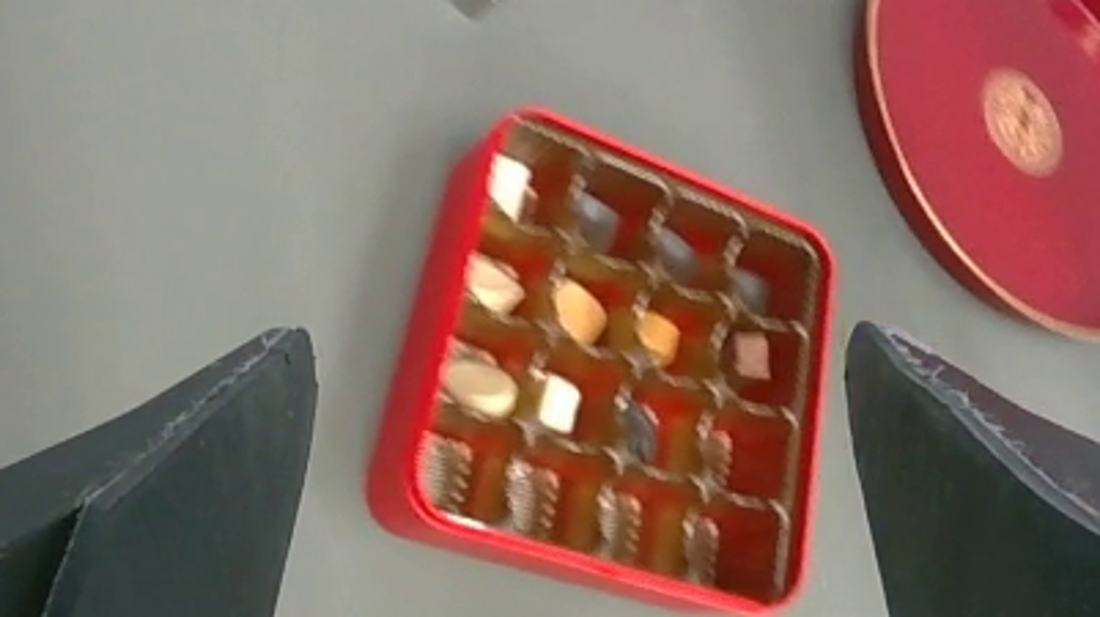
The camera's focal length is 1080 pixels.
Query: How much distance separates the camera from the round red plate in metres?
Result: 0.715
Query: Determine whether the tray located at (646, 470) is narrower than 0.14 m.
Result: no
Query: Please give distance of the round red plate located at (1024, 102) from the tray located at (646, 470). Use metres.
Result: 0.402
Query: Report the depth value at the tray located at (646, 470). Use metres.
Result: 0.485
